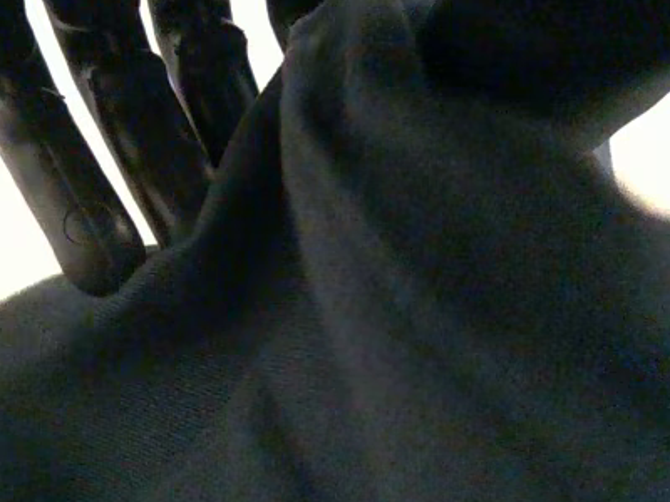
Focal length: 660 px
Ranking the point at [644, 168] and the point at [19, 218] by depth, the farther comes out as the point at [644, 168].
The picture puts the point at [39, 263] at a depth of 607 mm.
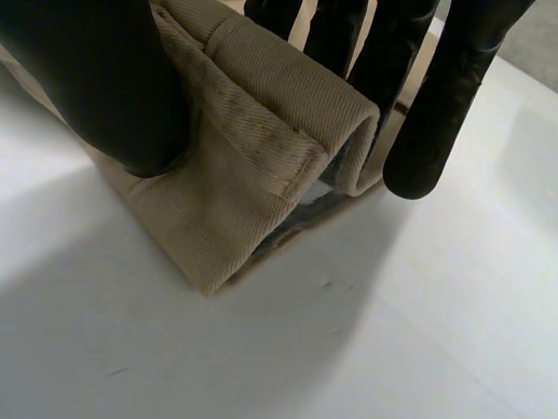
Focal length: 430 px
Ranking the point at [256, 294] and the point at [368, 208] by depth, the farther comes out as the point at [368, 208].
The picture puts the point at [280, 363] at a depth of 111 mm.
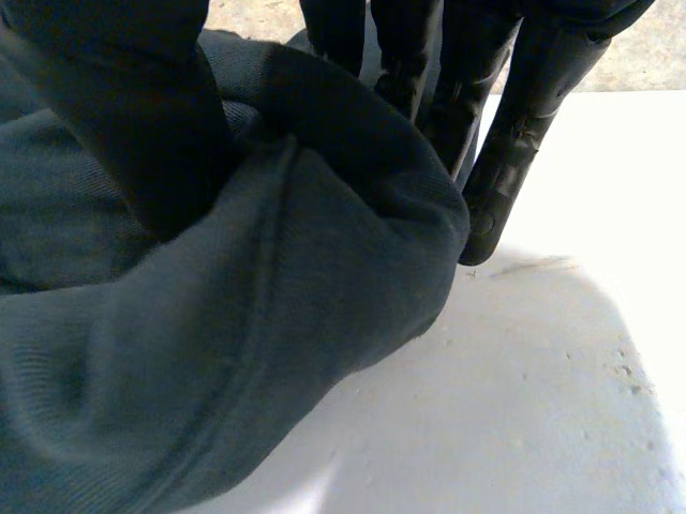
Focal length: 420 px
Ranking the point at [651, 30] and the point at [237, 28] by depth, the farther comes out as the point at [237, 28].
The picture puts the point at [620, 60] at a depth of 518 mm.
